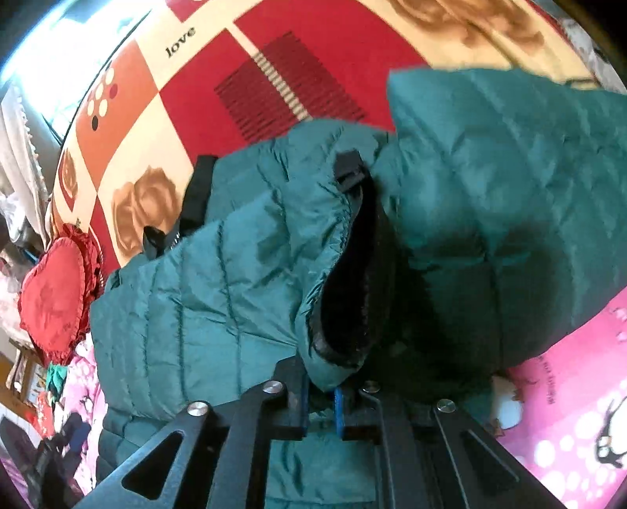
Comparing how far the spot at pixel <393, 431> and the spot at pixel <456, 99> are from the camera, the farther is the spot at pixel <456, 99>.
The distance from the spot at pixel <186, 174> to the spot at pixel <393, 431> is 12.5 inches.
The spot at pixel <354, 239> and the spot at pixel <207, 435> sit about 3.2 inches from each other.
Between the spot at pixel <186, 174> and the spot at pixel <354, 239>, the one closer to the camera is the spot at pixel <354, 239>.
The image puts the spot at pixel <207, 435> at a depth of 1.9 inches.
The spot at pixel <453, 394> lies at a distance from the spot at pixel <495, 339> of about 1.3 inches.
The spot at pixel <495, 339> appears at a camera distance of 3.3 inches.
